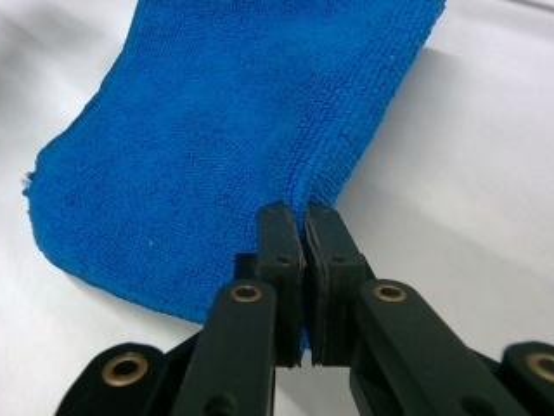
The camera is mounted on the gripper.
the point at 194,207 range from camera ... 14.7 cm
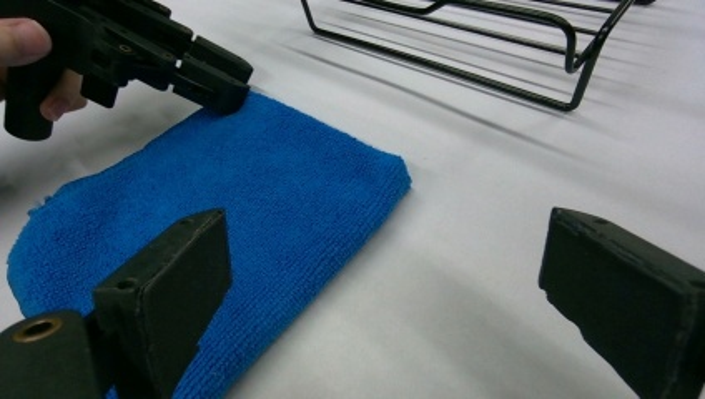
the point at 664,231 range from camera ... 13.9 cm
